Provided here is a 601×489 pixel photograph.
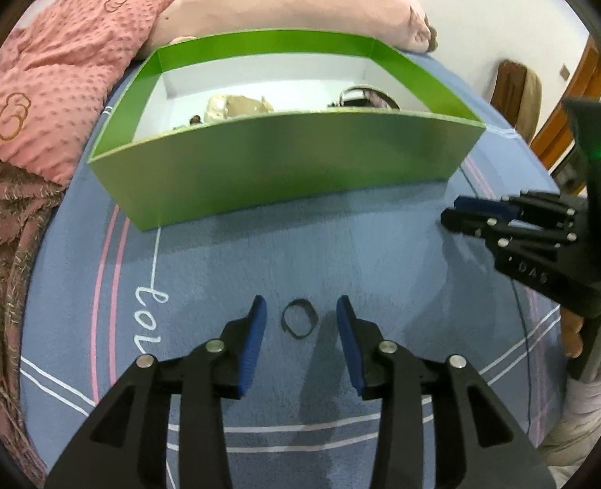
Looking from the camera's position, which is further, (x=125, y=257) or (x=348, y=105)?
(x=348, y=105)

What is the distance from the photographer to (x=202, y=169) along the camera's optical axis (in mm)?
115

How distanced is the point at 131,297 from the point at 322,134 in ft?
0.497

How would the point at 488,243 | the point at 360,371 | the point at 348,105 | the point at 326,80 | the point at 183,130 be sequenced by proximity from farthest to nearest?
the point at 326,80, the point at 348,105, the point at 488,243, the point at 183,130, the point at 360,371

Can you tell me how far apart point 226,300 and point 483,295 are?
18.8 cm

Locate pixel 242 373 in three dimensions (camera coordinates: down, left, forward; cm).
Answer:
(4.3, 1.9, 6.9)

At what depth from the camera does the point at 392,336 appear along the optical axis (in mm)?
129

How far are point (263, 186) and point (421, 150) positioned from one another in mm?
115

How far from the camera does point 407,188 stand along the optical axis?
0.184m

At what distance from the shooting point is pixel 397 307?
0.451ft

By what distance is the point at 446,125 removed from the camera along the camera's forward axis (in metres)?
0.126

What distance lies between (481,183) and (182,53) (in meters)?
0.369

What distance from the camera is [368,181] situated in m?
0.168

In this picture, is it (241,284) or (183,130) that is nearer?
(183,130)

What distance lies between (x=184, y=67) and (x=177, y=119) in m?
0.074

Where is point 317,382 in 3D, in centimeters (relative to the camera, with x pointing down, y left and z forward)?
(7.5, -0.9, 11.4)

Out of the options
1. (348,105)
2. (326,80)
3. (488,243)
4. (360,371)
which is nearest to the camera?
(360,371)

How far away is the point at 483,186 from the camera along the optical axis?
205mm

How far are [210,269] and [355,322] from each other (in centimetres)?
9.1

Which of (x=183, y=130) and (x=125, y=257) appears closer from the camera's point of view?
(x=183, y=130)

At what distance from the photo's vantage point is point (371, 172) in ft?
0.520

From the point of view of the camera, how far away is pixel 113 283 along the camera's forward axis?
0.404 feet

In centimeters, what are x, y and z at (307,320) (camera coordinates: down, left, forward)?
(4.3, -0.4, 13.0)
